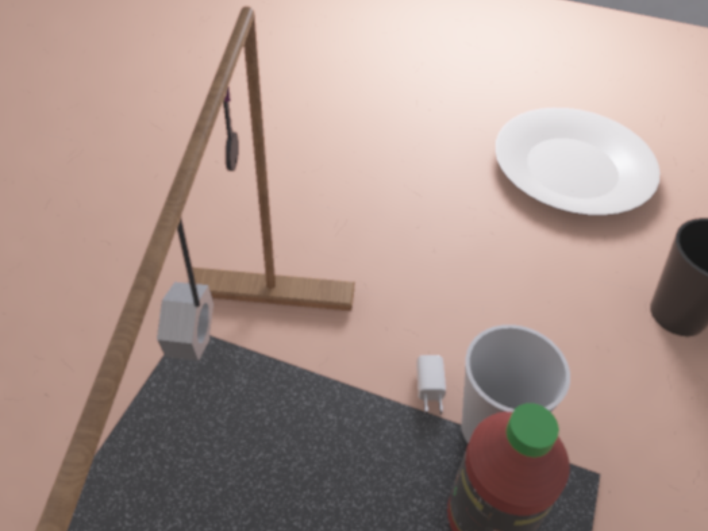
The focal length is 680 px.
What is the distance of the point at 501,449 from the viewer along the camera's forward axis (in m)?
0.43

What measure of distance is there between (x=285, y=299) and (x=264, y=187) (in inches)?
5.30

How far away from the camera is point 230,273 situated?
2.180 ft

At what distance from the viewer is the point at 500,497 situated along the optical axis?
0.44 m

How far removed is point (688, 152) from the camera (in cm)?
83.6

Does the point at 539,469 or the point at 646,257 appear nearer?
the point at 539,469

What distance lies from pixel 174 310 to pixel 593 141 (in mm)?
623

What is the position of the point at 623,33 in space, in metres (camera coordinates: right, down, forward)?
(0.404, -0.349, 1.015)

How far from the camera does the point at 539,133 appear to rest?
0.84m

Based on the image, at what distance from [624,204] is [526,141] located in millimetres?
145

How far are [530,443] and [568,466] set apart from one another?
55mm

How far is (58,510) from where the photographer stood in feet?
0.74

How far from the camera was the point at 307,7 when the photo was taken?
1.03 m

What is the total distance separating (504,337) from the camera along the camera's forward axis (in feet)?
1.77

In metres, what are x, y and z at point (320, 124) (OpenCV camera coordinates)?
(-0.041, -0.174, 0.844)

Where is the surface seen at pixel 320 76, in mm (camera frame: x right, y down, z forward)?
(-45, -254, 912)

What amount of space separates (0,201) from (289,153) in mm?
319

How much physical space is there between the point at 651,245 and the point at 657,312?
10.4 cm

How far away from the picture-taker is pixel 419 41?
38.53 inches
